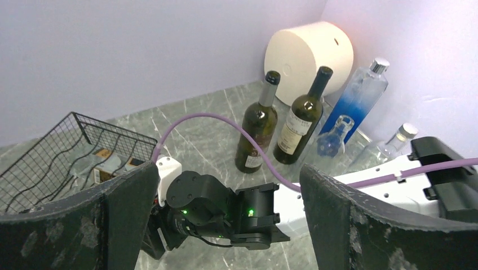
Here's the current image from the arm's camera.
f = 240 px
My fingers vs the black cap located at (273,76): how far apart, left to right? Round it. 0.07 m to the right
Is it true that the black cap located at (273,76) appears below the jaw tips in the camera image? no
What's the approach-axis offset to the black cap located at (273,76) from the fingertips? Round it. 0.29 m
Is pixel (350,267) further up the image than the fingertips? no
